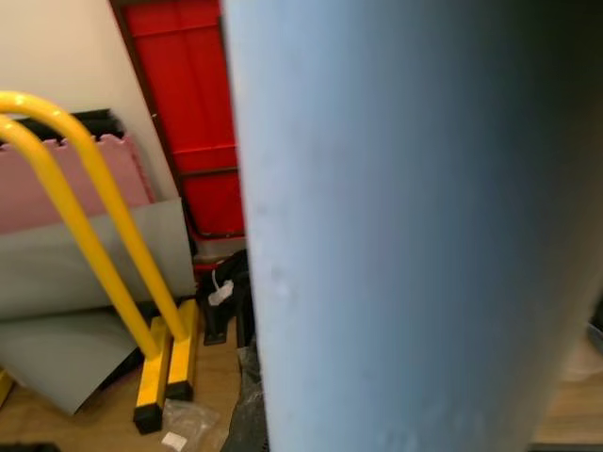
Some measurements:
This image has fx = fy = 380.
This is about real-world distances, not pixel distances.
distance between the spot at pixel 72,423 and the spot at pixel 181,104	78.1 cm
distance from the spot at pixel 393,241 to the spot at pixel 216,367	94.2 cm
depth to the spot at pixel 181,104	85.6 cm
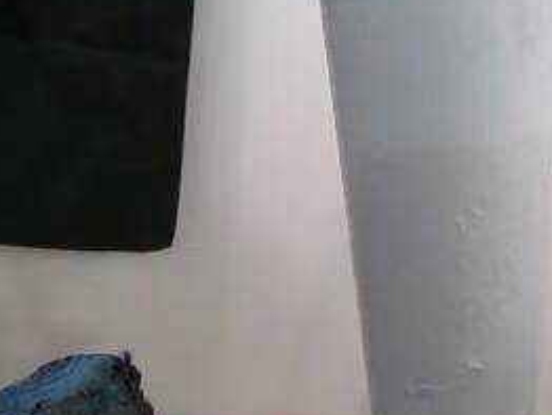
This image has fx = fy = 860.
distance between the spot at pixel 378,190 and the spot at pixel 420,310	1.4 cm
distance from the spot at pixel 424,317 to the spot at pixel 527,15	3.3 cm
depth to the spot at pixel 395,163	8.4 cm
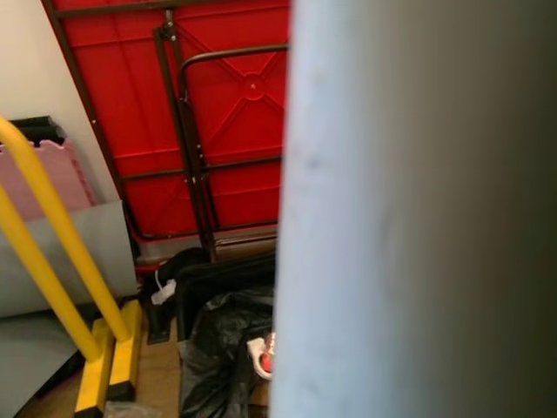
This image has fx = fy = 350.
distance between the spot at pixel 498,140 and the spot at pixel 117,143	97.9 cm
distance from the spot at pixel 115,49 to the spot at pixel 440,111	92.7 cm
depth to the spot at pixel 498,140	5.0 cm
